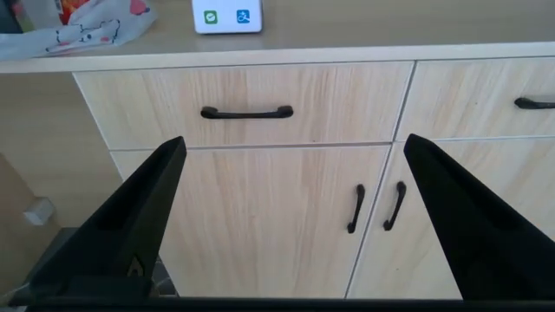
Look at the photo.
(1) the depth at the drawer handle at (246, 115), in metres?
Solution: 0.400 m.
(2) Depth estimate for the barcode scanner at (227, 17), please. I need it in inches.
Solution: 15.3 in.
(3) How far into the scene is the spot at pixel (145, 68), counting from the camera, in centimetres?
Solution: 36.3 cm.
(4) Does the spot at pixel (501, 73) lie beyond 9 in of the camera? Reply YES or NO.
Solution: YES.
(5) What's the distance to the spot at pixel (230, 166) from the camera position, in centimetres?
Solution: 48.6 cm.
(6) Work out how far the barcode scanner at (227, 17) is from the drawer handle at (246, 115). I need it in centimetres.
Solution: 13.7 cm.
